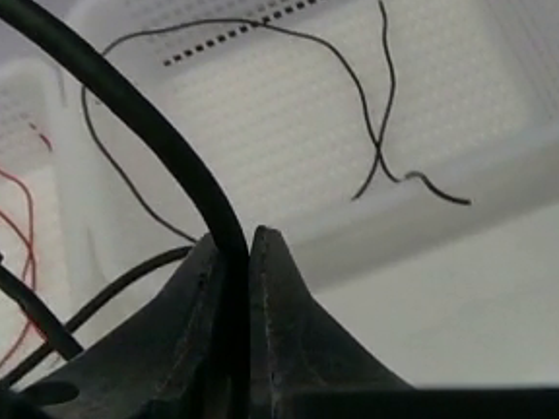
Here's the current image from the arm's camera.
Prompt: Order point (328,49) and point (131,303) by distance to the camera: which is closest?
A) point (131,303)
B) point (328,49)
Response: A

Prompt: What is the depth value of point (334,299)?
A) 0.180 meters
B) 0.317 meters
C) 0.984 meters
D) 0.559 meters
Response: D

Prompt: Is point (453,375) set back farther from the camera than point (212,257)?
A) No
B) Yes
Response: B

